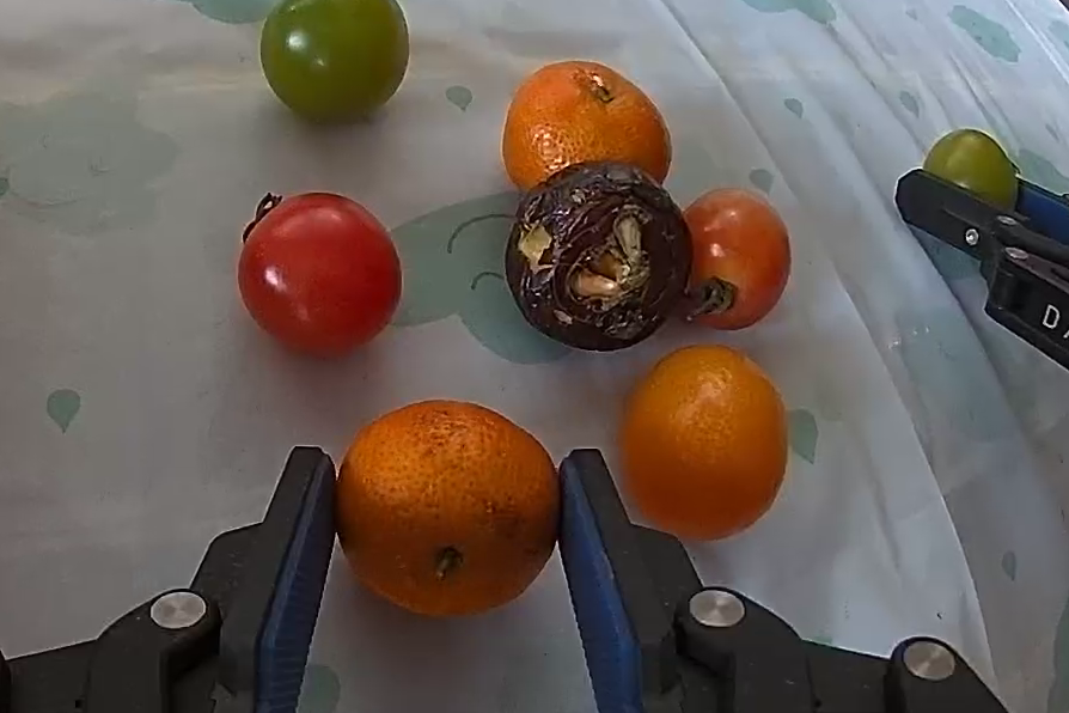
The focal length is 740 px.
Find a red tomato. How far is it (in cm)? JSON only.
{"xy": [318, 270], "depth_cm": 13.2}
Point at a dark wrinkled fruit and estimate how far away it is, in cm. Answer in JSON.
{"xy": [598, 243], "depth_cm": 14.3}
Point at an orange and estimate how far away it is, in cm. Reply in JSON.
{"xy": [445, 492], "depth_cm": 10.3}
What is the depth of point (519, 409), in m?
0.153
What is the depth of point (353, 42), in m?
0.159
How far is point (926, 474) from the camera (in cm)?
16.4
